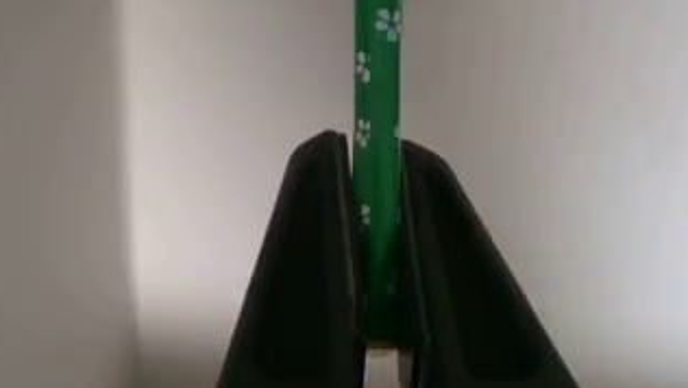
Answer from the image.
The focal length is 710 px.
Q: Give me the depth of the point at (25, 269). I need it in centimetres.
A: 17.0cm
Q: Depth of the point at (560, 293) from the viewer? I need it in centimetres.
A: 23.2cm
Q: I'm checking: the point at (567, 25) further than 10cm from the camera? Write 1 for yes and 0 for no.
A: 1
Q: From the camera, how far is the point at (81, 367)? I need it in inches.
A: 8.1in
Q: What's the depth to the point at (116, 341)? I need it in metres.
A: 0.230m
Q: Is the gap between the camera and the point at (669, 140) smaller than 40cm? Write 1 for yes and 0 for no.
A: 1
